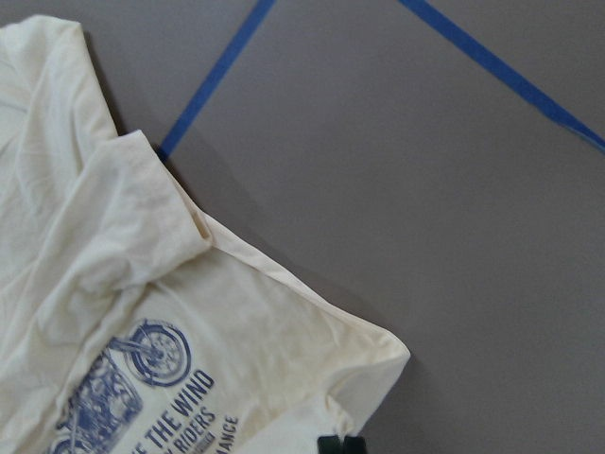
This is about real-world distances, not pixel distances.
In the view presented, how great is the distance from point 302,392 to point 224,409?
0.061 metres

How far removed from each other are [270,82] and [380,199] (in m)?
0.109

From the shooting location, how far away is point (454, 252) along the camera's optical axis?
0.947ft

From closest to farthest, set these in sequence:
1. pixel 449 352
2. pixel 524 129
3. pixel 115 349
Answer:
1. pixel 524 129
2. pixel 449 352
3. pixel 115 349

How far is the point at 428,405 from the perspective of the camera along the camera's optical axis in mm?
301

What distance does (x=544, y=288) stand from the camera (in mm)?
281

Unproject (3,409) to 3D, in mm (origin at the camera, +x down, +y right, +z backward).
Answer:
(149, -244, -352)

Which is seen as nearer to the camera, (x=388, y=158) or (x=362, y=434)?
(x=388, y=158)

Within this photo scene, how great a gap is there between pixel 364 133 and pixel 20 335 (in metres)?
0.301

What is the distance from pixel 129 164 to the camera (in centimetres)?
29.7

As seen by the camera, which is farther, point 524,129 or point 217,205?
point 217,205

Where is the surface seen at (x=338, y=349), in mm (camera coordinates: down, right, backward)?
(87, 25, -306)

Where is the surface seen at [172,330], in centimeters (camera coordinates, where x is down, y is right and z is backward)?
(7.8, -9.8, -32.6)

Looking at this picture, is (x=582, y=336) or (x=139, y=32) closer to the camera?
(x=582, y=336)

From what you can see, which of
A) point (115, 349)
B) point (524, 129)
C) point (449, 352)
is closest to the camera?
point (524, 129)

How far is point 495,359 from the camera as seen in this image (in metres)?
0.291

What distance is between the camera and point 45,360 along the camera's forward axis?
1.128 feet

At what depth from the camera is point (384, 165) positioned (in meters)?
0.291

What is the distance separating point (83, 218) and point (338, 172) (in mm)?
178

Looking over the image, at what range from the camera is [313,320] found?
30.7 centimetres

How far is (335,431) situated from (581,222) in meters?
0.207

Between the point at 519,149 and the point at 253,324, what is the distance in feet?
0.699

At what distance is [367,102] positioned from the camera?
0.289 m
